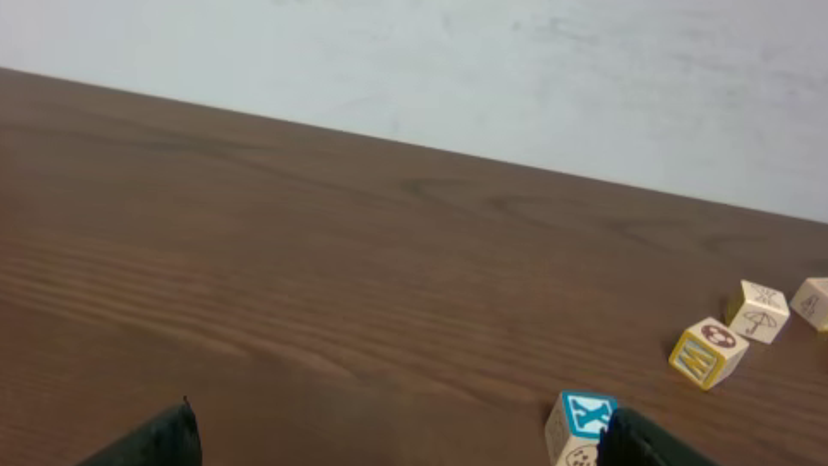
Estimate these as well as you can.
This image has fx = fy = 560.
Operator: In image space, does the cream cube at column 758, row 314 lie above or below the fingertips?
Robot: above
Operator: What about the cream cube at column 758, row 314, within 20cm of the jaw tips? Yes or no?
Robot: no
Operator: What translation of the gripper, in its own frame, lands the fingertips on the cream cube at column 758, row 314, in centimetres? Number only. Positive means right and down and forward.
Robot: [25.4, 14.9, 25.9]
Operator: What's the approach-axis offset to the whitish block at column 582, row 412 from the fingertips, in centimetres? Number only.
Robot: 14.4
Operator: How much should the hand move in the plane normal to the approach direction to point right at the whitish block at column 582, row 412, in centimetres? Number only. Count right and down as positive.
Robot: [9.2, 13.1]
